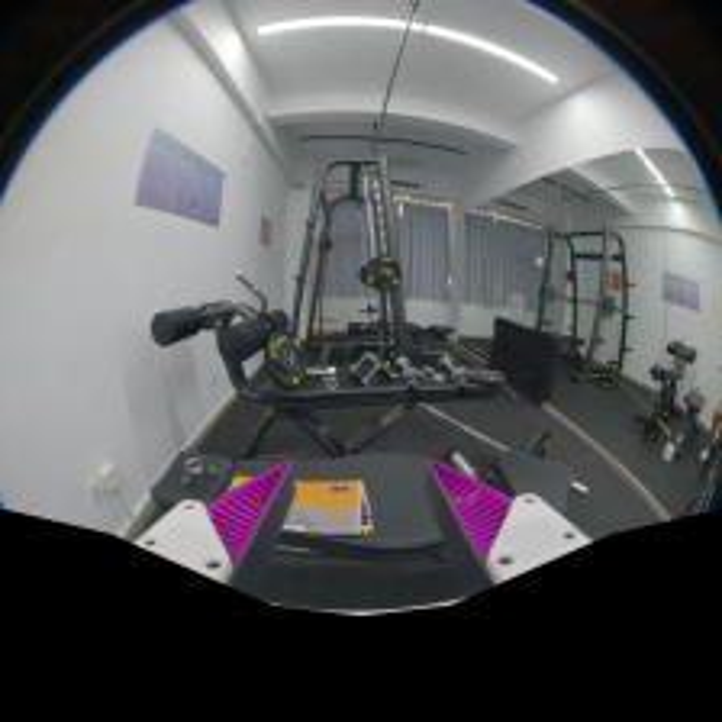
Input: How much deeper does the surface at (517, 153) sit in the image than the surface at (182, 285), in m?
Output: 0.80
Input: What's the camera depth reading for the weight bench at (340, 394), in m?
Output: 1.19
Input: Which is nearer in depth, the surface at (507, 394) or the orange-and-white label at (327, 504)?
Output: orange-and-white label at (327, 504)
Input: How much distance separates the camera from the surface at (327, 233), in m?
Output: 3.58
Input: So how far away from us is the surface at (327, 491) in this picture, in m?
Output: 0.69
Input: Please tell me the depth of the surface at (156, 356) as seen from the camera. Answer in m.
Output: 1.20
